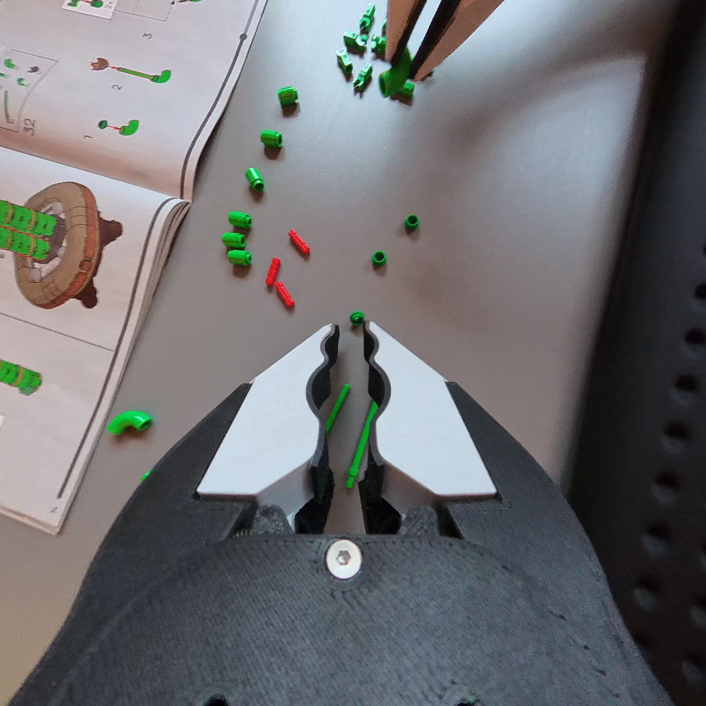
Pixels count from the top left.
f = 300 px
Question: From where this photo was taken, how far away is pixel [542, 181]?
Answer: About 16.7 centimetres from the camera.

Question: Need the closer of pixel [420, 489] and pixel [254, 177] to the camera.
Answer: Pixel [420, 489].

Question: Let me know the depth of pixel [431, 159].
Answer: That's 17.1 centimetres.

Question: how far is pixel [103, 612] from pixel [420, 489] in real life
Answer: Around 5.9 centimetres, point to point.

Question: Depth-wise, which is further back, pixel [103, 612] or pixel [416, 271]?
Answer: Looks like pixel [416, 271].

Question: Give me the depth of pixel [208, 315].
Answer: 16.8 centimetres.

